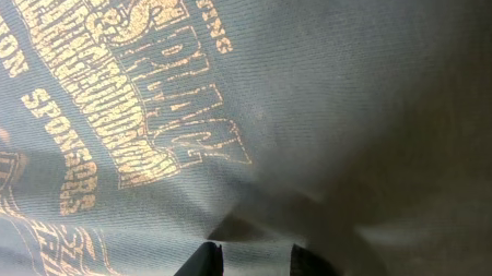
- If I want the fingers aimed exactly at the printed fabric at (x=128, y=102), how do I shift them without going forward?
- The move is 32 mm to the left and 41 mm up.
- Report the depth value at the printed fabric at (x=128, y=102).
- Looks like 90 mm.
